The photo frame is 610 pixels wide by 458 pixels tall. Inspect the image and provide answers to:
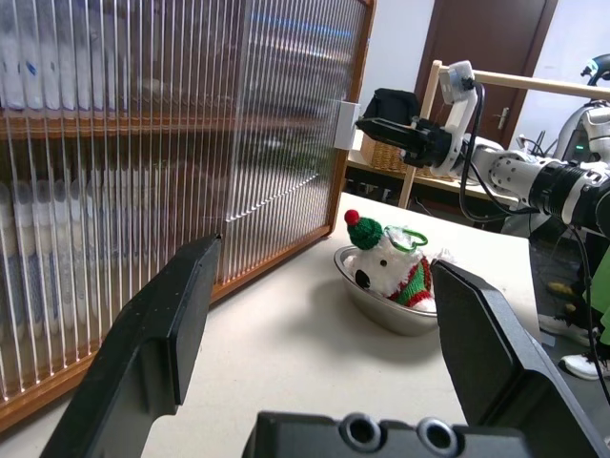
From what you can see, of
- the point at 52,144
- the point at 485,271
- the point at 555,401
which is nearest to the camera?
the point at 555,401

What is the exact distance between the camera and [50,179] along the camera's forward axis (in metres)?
0.179

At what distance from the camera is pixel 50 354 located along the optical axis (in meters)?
0.204

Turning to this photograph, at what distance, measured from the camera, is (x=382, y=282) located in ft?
1.106

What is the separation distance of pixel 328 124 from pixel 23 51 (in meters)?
0.306

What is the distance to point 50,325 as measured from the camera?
0.197 metres

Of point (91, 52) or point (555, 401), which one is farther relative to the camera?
point (91, 52)

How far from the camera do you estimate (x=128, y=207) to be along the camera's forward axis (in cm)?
21.9

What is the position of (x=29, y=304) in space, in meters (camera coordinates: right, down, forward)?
(-0.138, 0.037, 0.186)

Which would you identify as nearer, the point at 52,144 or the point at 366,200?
the point at 52,144

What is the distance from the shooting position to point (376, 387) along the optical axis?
0.277m

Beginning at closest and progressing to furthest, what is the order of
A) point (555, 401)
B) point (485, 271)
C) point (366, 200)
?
point (555, 401) < point (485, 271) < point (366, 200)

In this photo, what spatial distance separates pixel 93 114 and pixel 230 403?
0.192 meters

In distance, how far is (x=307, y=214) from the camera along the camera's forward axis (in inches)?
17.32

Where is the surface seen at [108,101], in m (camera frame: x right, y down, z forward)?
(-0.100, -0.066, 0.191)

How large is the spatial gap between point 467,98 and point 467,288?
41.5 centimetres

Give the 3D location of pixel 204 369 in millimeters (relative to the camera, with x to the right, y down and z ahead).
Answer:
(-74, 103, 277)

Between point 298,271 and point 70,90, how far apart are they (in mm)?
295

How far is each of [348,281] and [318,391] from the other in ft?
0.377

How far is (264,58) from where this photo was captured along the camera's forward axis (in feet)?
0.965

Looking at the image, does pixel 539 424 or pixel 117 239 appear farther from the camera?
pixel 117 239

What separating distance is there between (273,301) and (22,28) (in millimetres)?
276

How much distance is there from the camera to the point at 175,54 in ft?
0.721
